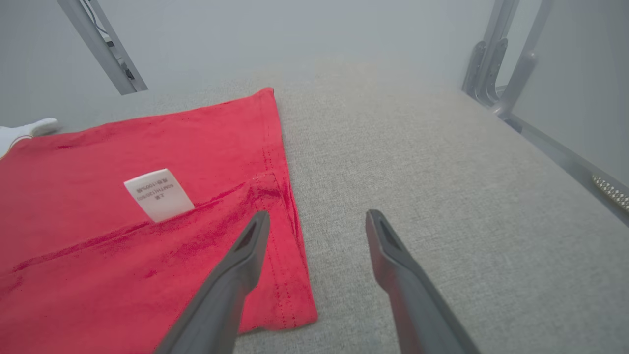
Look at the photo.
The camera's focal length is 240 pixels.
| width of the care label in scene | 1.0in. |
| depth reading for the care label | 5.6in. |
